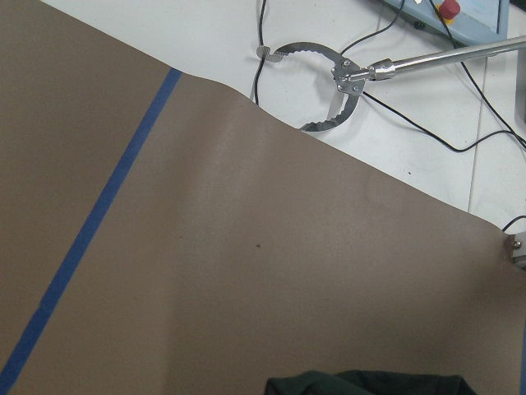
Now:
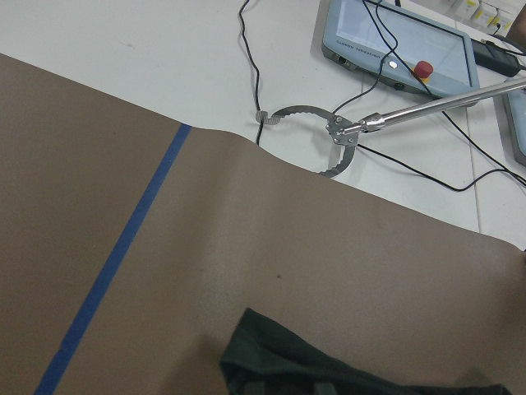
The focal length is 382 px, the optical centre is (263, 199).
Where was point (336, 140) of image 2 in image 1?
[340, 87]
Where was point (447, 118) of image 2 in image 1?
[464, 68]
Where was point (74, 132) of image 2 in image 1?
[52, 72]
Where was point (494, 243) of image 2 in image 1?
[478, 222]
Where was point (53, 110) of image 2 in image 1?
[29, 44]
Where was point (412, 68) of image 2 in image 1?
[438, 6]
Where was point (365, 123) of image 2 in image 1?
[374, 69]
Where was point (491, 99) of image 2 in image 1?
[515, 51]
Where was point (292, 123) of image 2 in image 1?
[296, 61]
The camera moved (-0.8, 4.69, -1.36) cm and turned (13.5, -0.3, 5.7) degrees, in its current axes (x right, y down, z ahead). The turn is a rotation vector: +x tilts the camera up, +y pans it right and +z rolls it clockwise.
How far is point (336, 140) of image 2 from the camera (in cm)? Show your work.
Same point in image 1: (340, 87)
Lens distortion: small
With the camera's turn undone = (340, 87) rotated by (-13.5, 0.3, -5.7) degrees = (332, 173)
Parallax in y = 173 − 140 = 33 px
Pixels from centre = 173 − 199 = -26 px
Depth = (focal length × move down − pixels from centre × move ahead) ÷ parallax = (382 × 4.69 − (-26) × (-1.36)) ÷ 33 = (1791.58 − 35.36) ÷ 33 = 1756.22 ÷ 33 = 53.2 cm
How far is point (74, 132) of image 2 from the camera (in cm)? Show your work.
Same point in image 1: (52, 72)
Lens distortion: small
With the camera's turn undone = (52, 72) rotated by (-13.5, 0.3, -5.7) degrees = (57, 187)
Parallax in y = 187 − 132 = 55 px
Pixels from centre = 187 − 199 = -12 px
Depth = (focal length × move down − pixels from centre × move ahead) ÷ parallax = (382 × 4.69 − (-12) × (-1.36)) ÷ 55 = (1791.58 − 16.32) ÷ 55 = 1775.26 ÷ 55 = 32.3 cm
